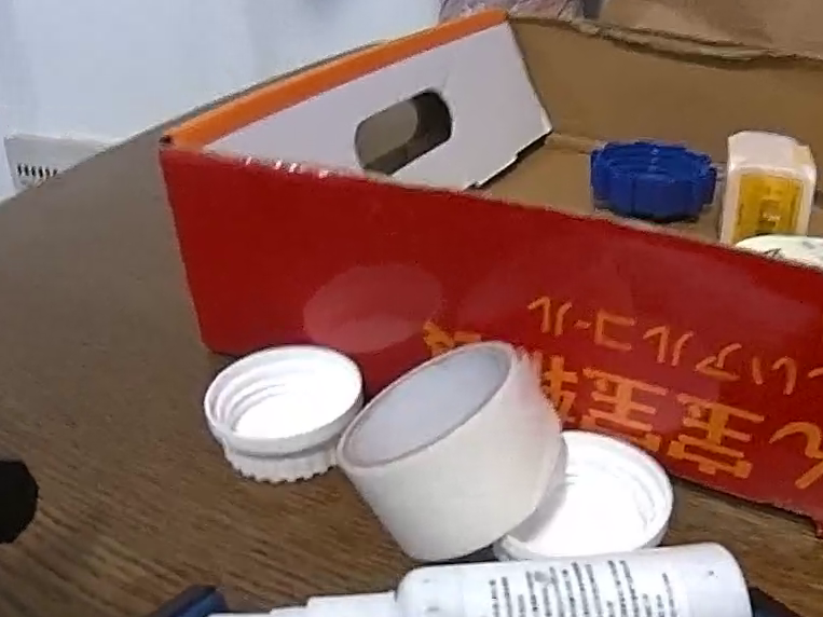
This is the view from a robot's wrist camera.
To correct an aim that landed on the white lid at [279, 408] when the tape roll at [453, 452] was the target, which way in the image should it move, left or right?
right
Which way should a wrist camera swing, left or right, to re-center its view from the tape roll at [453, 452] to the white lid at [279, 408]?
left
